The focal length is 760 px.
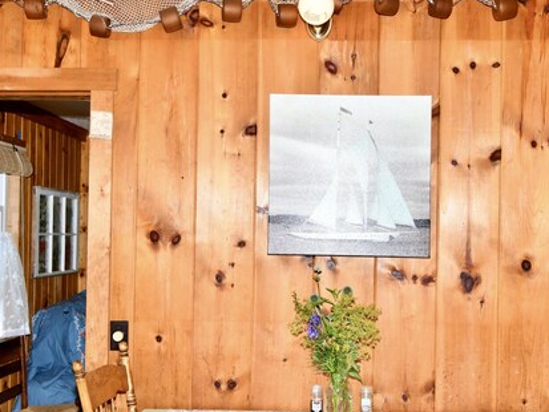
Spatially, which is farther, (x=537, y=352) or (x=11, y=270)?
(x=11, y=270)

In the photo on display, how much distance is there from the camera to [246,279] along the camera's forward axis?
2.56 m

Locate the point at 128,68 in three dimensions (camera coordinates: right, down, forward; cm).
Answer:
(-50, -47, 263)

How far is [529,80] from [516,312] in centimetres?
78

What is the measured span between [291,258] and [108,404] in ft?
2.45

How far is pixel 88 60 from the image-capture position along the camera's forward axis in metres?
2.64

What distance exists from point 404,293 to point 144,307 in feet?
2.90

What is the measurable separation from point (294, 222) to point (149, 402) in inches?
30.8

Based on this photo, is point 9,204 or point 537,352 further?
point 9,204

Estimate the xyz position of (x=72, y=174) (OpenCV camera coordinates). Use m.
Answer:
(-1.51, -0.23, 5.73)

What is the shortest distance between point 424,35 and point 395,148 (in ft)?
1.32

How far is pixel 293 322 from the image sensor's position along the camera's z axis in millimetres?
2533

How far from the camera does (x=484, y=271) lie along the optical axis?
250cm

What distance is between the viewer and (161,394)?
8.42ft

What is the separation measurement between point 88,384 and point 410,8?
5.20 ft

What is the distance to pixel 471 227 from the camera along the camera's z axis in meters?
2.51

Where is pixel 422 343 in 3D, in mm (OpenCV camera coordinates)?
(493, 460, 2505)

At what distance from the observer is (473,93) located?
99.6 inches

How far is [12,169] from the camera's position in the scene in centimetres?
430

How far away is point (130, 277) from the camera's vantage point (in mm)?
2598
